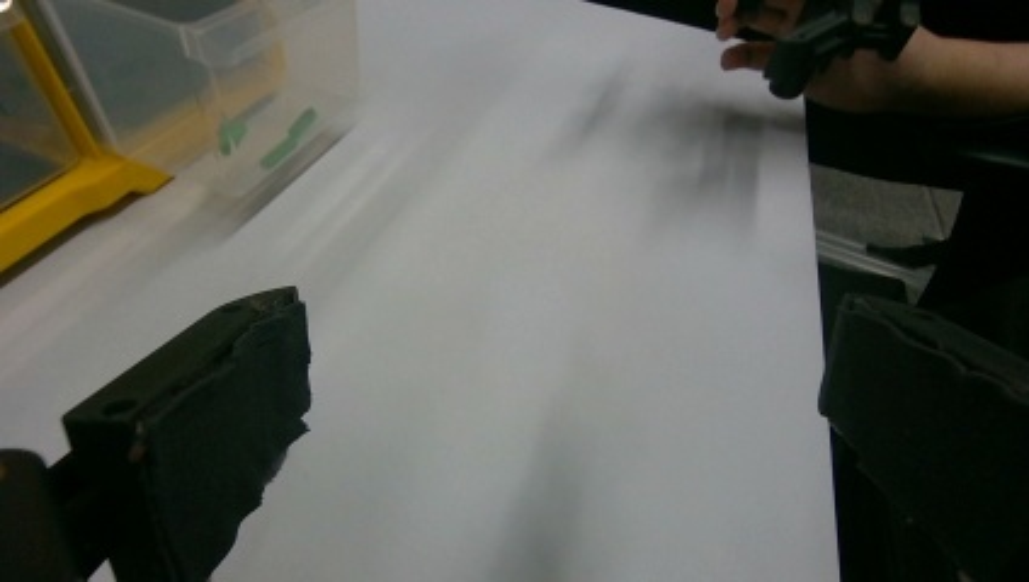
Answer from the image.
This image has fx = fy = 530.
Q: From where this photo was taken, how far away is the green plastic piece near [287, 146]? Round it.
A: 27 centimeters
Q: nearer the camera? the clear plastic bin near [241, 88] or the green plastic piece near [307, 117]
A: the clear plastic bin
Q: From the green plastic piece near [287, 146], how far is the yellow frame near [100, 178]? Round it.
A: 9 centimeters
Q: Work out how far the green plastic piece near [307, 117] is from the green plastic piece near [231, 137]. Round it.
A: 6 centimeters
